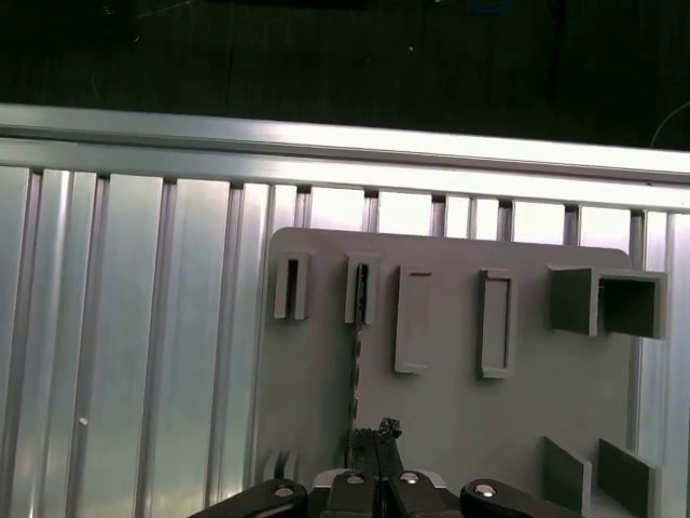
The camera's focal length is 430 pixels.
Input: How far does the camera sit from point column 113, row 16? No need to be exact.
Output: 107cm, roughly.
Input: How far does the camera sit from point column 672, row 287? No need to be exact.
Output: 25cm, roughly.
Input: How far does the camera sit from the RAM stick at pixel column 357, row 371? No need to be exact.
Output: 23cm, roughly.
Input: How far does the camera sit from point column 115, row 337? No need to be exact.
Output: 24cm, roughly.
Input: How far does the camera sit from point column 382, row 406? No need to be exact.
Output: 24cm, roughly.
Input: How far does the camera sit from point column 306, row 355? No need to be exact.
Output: 24cm, roughly.
